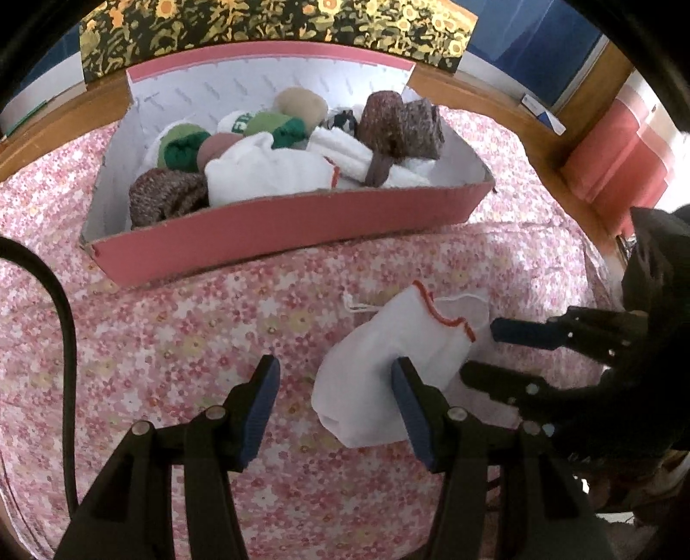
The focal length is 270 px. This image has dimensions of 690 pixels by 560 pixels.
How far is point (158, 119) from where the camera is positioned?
6.37 inches

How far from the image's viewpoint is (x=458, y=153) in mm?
194

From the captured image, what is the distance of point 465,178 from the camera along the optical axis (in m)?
0.19

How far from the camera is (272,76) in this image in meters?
0.17

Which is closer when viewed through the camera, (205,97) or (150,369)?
(150,369)

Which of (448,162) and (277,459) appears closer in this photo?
(277,459)

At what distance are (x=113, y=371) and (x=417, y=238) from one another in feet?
0.73

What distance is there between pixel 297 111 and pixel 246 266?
14.9 cm

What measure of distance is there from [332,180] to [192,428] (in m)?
0.14

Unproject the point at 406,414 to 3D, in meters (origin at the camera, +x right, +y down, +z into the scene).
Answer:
(0.028, 0.046, 0.090)

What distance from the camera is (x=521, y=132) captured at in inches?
14.00

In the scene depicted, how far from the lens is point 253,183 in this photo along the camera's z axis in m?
0.12

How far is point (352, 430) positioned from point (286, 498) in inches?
2.34

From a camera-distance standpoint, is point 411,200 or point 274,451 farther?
point 411,200

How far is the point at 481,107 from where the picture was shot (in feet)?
0.96

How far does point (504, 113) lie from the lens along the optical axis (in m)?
0.31

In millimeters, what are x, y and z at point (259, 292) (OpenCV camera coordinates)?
(-41, -1, 143)
